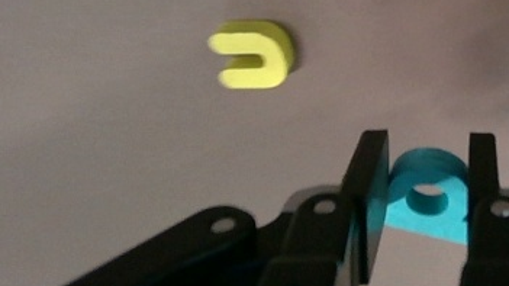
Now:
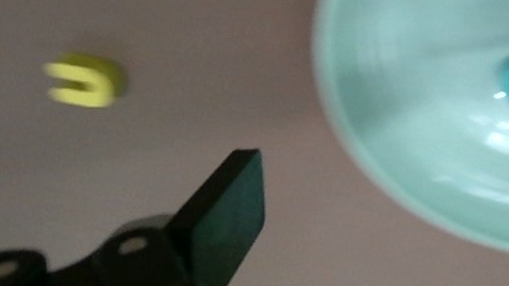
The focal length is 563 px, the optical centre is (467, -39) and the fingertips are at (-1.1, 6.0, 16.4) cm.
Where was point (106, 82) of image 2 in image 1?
[277, 51]
